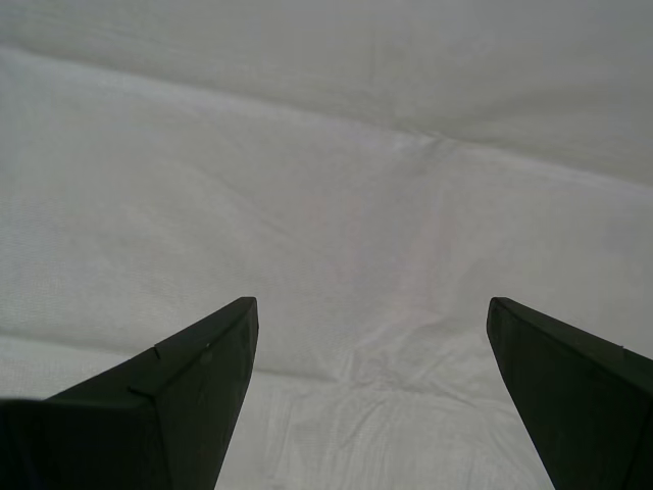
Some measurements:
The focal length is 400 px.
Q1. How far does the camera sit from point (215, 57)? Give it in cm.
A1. 26.6 centimeters

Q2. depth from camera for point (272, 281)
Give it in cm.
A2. 27.1 centimeters

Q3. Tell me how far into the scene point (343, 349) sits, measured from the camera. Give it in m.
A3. 0.276 meters

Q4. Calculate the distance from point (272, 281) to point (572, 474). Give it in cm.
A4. 21.6 centimeters

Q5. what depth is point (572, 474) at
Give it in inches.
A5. 2.9 inches

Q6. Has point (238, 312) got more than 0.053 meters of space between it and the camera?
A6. yes

